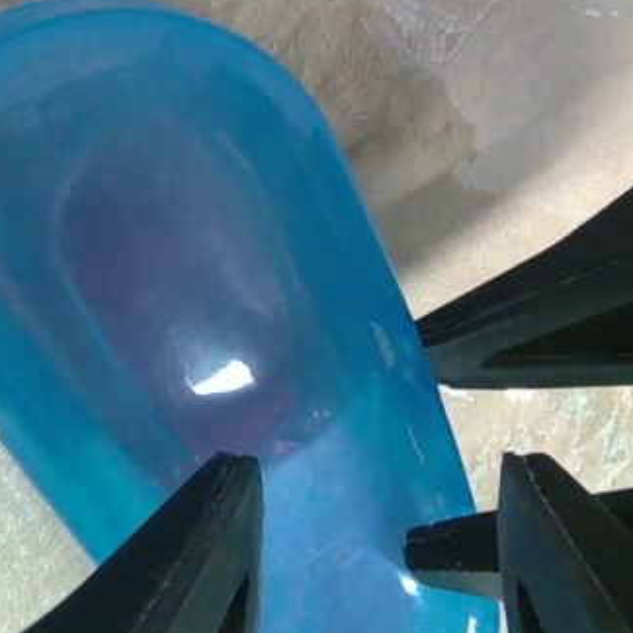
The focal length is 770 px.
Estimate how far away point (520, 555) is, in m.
0.089
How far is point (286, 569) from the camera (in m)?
0.140
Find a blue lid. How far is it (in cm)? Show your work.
Pixel: (135, 254)
Edge pixels: (8, 449), (395, 284)
Size in pixels = √((395 − 8)² + (449 − 284)²) = 421 px
Physical size ≈ 6.8 cm
Depth = focal length × physical size ÷ size in pixels = 770 × 6.8 ÷ 421 = 12.4 cm
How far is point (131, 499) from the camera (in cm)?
12.5
